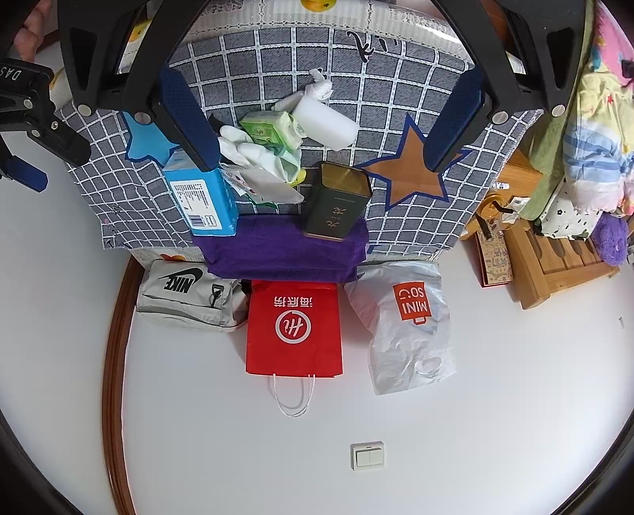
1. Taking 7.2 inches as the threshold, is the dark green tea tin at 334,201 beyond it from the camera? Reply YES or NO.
YES
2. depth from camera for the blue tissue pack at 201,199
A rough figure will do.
The depth is 14 inches.
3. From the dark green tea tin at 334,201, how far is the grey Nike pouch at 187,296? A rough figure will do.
Approximately 19 inches.
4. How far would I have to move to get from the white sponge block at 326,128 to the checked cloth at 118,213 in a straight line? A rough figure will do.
Approximately 21 inches.
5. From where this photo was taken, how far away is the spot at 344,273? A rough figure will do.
23 inches or so.
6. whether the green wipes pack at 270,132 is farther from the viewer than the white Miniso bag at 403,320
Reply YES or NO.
NO
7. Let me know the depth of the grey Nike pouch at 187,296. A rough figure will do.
Approximately 22 inches.
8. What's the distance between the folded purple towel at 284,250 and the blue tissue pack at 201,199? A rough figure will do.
My estimate is 10 inches.
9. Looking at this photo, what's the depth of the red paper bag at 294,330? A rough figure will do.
22 inches or so.
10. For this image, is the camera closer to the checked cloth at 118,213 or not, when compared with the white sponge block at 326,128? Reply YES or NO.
NO
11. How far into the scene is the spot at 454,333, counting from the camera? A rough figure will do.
About 26 inches.
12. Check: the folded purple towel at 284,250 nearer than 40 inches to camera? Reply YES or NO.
YES
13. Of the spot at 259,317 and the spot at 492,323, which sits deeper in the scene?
The spot at 492,323 is further away.
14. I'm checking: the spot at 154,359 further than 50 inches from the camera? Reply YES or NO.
NO
